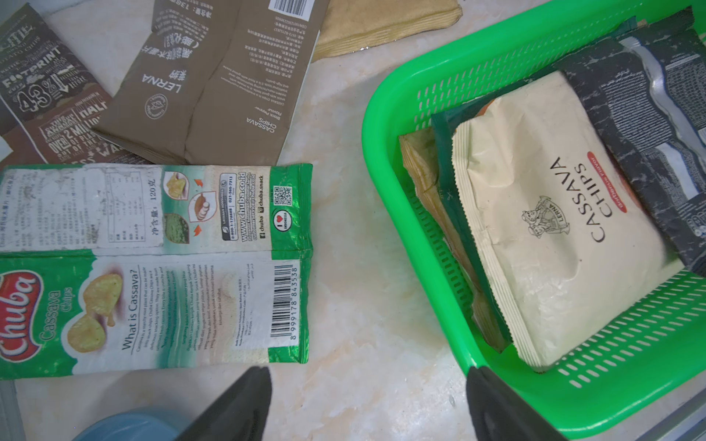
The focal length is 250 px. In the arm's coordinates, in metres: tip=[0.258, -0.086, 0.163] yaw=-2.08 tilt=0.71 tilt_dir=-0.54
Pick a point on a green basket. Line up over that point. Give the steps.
Green basket: pixel (645, 354)
Going straight down, the gripper lands at: (356, 324)
Gap right in the picture ~ 0.197 m
Gap up in the picture ~ -0.012 m
Picture right, in the arm's axes = (cos(yaw), sin(yaw)) = (cos(-2.08), sin(-2.08)) = (-0.487, -0.873)
Picture up, in the arm's axes = (-sin(yaw), cos(yaw)) = (0.873, -0.487)
Move = gap right * picture right + gap up * picture up = 0.197 * (-0.487, -0.873) + (-0.012) * (0.873, -0.487) = (-0.106, -0.166) m
Goal = tip + move = (0.258, -0.086) + (-0.106, -0.166) = (0.152, -0.252) m
Length of the move = sqrt((-0.106)**2 + (-0.166)**2) = 0.197 m
Lined up before moving (within 0.02 m)? 0.197 >= 0.02, so no
